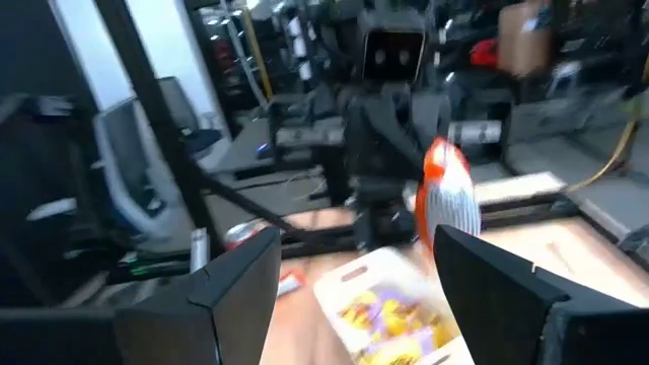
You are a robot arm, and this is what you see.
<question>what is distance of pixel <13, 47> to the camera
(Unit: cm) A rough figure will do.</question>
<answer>Approximately 171 cm.</answer>
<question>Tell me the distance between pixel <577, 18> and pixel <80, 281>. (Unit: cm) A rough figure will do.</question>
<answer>Somewhere around 345 cm.</answer>
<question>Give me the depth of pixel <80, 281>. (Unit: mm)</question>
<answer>It's 2101 mm away.</answer>
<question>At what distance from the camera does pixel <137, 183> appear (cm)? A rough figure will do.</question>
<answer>About 170 cm.</answer>
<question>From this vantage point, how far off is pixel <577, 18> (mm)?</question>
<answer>Depth: 1890 mm.</answer>
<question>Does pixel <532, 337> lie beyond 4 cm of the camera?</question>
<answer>yes</answer>
